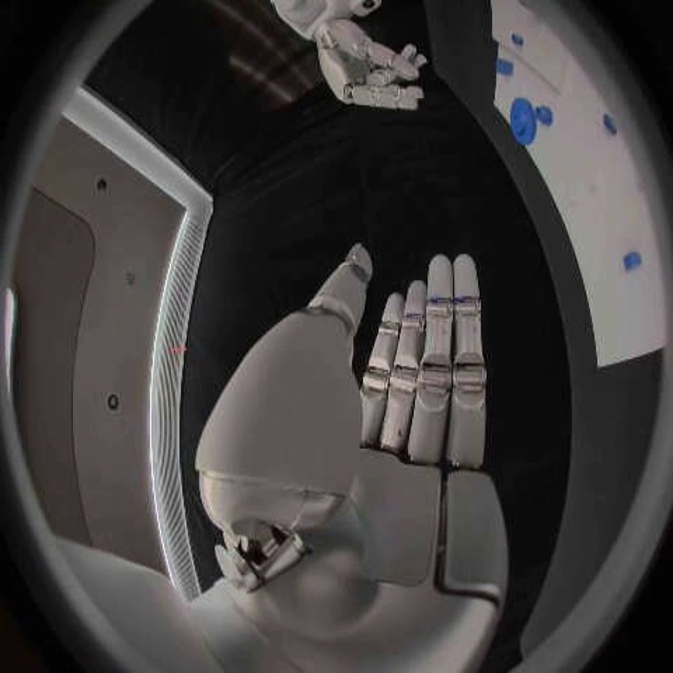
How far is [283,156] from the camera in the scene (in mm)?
1080

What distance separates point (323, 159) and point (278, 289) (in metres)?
0.650

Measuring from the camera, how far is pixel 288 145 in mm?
1111

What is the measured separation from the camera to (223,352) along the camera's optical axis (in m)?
0.829

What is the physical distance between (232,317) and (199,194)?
108.1 centimetres

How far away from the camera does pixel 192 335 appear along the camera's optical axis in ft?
3.283

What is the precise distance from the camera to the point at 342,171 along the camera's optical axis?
2.568 feet

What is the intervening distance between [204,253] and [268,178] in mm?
667

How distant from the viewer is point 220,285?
975mm

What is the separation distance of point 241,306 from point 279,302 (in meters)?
0.246

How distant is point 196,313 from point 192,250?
442mm

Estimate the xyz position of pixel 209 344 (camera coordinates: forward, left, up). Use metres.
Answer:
(0.895, 0.705, -0.029)

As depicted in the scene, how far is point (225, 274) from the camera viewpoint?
98.6cm

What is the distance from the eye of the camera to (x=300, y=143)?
1.039m

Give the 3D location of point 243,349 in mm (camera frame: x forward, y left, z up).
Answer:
(777, 424, -43)

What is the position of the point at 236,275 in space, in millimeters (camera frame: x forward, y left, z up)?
(930, 563, 269)

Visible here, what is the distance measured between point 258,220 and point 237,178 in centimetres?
75.6

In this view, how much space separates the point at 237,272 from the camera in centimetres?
93.1
